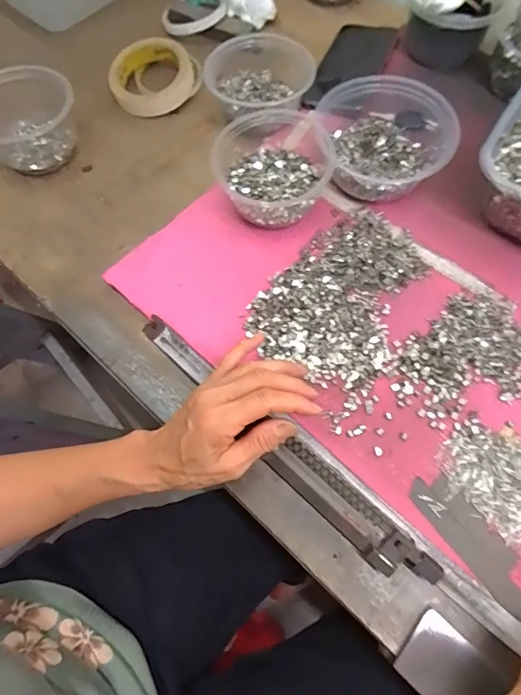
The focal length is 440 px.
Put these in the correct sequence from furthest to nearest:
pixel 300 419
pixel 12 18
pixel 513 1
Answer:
1. pixel 12 18
2. pixel 513 1
3. pixel 300 419

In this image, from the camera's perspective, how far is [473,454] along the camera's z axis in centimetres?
35.7

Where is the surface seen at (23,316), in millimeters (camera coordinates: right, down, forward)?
(-515, -67, 948)

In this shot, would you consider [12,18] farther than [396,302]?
Yes

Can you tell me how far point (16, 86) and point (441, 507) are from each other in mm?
601

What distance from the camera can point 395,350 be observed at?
15.45 inches

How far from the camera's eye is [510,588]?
32.2cm

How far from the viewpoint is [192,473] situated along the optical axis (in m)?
0.33

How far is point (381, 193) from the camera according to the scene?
43.6 cm

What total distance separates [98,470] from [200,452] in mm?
94

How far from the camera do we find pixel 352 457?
0.36m

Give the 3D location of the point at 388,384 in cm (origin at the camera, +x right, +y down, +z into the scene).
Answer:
(11.1, 3.2, 38.2)

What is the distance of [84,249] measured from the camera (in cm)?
45.8

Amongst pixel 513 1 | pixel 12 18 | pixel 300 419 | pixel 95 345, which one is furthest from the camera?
pixel 12 18

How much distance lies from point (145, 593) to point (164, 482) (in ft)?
0.70

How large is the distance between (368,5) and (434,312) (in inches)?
18.62

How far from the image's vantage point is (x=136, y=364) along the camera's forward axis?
1.341ft

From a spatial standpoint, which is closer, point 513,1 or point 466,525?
point 466,525

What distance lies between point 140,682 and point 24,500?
19.8cm

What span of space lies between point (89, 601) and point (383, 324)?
391 mm

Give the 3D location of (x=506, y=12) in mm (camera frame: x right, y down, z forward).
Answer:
(272, -370, 483)

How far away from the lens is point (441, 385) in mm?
379
